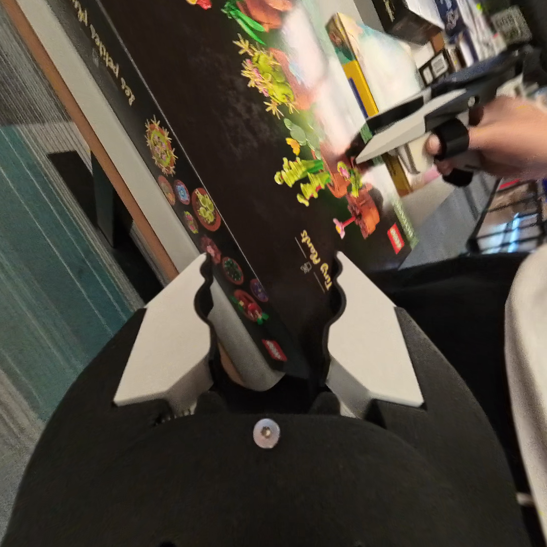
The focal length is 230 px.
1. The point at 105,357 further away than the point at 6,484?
No
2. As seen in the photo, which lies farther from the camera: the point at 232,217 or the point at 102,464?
The point at 232,217
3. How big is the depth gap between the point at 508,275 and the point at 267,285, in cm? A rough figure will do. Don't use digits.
Seven centimetres
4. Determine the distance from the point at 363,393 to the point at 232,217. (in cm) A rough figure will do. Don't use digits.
Twelve centimetres
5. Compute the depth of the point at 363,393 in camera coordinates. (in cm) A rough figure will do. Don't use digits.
Six centimetres
